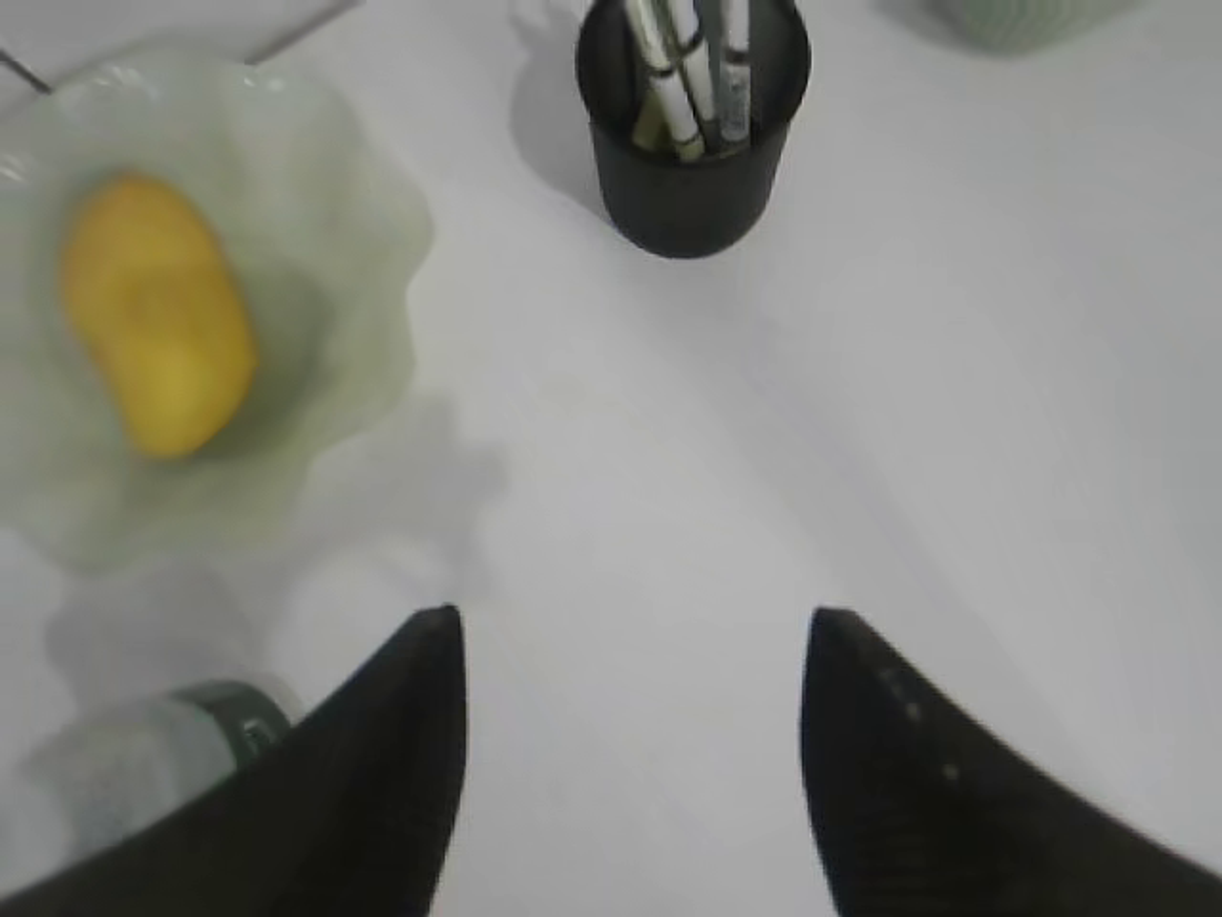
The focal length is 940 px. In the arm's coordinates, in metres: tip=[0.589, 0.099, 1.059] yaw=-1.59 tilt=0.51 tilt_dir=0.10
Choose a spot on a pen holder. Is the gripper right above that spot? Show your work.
Pen holder: pixel (676, 209)
Going straight down, the gripper lands at: (662, 599)
Gap right in the picture ≈ 0.005 m
Gap up in the picture ≈ 0.151 m
Picture right, in the arm's axes = (cos(yaw), sin(yaw)) = (cos(-1.59), sin(-1.59)) = (-0.019, -1.000)
Picture up, in the arm's axes = (-sin(yaw), cos(yaw)) = (1.000, -0.019)
Move = gap right × picture right + gap up × picture up = 0.005 × (-0.019, -1.000) + 0.151 × (1.000, -0.019) = (0.151, -0.008) m
New position = tip + move = (0.589, 0.099) + (0.151, -0.008) = (0.740, 0.091) m
Length of the move = √(0.151² + (-0.008)²) = 0.151 m
Lined up (within 0.02 m)? 0.151 ≥ 0.02, so no
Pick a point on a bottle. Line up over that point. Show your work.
Bottle: pixel (134, 763)
Going straight down, the gripper lands at: (662, 599)
Gap right in the picture ≈ -0.157 m
Gap up in the picture ≈ -0.045 m
Picture right, in the arm's axes = (cos(yaw), sin(yaw)) = (cos(-1.59), sin(-1.59)) = (-0.019, -1.000)
Picture up, in the arm's axes = (-sin(yaw), cos(yaw)) = (1.000, -0.019)
Move = gap right × picture right + gap up × picture up = -0.157 × (-0.019, -1.000) + (-0.045) × (1.000, -0.019) = (-0.042, 0.158) m
New position = tip + move = (0.589, 0.099) + (-0.042, 0.158) = (0.547, 0.257) m
Length of the move = √((-0.042)² + 0.158²) = 0.163 m
Lined up before the move (within 0.02 m)? 0.163 ≥ 0.02, so no
